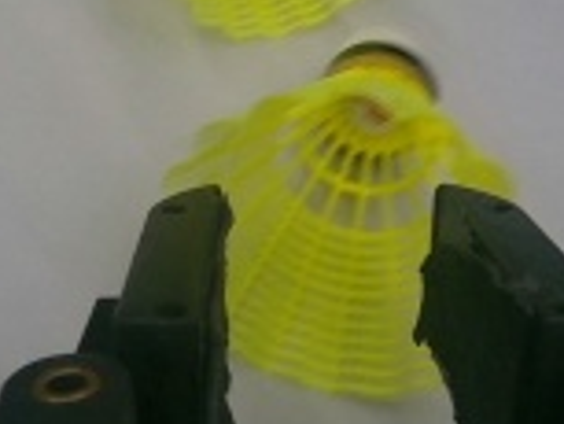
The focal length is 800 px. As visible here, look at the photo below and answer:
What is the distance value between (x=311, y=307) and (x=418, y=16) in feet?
0.332

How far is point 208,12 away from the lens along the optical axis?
0.653ft

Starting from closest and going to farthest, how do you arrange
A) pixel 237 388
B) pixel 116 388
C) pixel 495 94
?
1. pixel 116 388
2. pixel 237 388
3. pixel 495 94

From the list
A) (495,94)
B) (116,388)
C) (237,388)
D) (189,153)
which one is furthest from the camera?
(495,94)

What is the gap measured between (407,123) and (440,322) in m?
0.082

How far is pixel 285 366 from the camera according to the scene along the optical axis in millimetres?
159

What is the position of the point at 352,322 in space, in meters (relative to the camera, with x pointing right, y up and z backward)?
(0.014, -0.022, -0.164)

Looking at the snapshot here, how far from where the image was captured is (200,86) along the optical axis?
193mm

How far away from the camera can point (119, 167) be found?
0.176 metres

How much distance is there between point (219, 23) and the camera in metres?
0.202

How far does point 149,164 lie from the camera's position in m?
0.179

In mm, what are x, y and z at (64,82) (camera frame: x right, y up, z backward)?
(-51, 30, -185)

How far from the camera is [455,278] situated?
0.092 m

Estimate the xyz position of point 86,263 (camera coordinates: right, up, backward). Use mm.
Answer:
(-40, -10, -162)

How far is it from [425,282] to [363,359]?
6.2 cm

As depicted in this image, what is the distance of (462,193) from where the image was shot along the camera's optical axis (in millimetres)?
104

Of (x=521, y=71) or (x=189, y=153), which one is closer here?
(x=189, y=153)

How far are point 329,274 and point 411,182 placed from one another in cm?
2.7

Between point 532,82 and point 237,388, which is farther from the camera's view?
point 532,82

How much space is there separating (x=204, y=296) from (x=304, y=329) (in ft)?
0.283

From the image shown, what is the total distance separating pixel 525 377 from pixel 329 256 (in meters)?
0.091

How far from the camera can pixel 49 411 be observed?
65 mm

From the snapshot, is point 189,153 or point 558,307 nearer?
point 558,307
